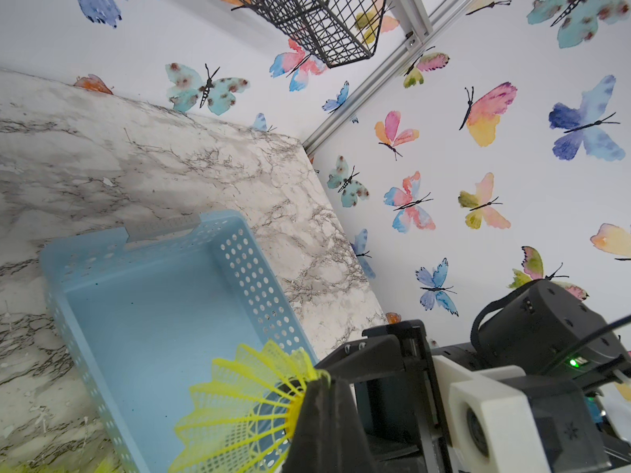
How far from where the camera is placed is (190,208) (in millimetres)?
428

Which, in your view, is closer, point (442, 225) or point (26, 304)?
point (26, 304)

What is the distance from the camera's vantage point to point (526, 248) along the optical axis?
1.889ft

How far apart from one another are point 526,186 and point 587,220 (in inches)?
4.81

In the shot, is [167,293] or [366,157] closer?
[167,293]

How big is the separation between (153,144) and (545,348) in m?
0.523

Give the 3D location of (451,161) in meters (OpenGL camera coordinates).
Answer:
(0.330, 0.170, -0.640)

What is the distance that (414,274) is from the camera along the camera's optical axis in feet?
2.364

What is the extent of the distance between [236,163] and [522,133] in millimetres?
608

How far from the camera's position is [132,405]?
0.274 m

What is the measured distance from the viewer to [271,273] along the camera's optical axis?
37.6 cm

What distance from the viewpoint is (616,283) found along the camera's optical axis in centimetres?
50.3

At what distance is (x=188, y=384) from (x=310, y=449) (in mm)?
320

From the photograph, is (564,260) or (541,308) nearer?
(541,308)

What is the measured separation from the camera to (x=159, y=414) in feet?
0.941

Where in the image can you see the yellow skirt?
(239, 401)

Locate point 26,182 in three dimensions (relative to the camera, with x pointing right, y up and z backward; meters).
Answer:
(-0.313, 0.055, -0.297)

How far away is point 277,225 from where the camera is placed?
56.4 cm
